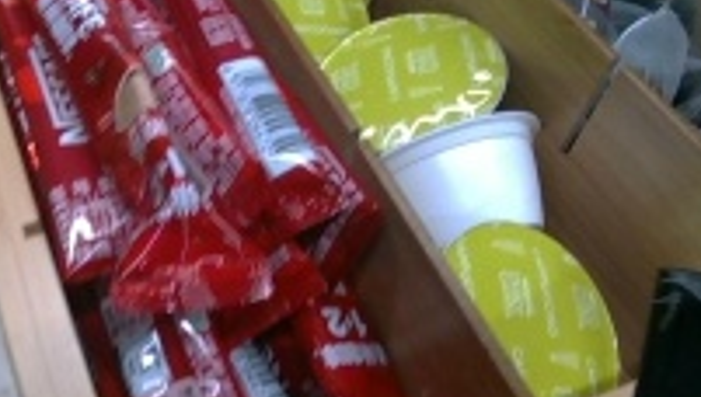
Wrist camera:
In this image, the depth of the white cup at (x=465, y=165) is roughly 19.4cm.
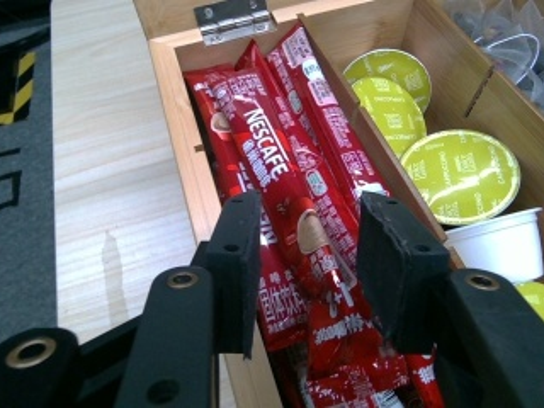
In this image, the depth of the top sachet at (x=269, y=160) is roughly 13.2cm.
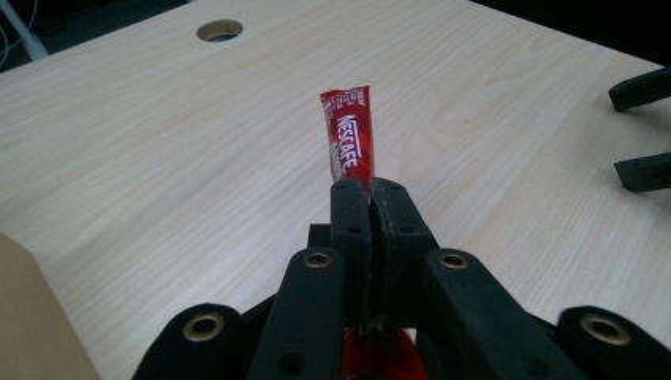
In this image, the depth of the point at (x=141, y=81) is roughly 31.4cm.
